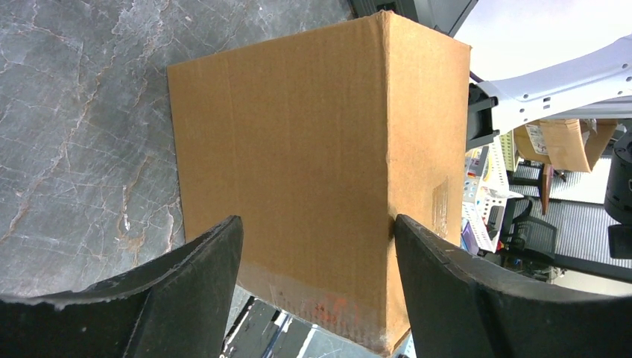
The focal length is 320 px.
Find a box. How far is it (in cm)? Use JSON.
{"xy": [321, 112], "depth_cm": 15.3}
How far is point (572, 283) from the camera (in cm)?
346.1
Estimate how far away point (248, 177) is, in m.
0.198
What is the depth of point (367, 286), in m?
0.153
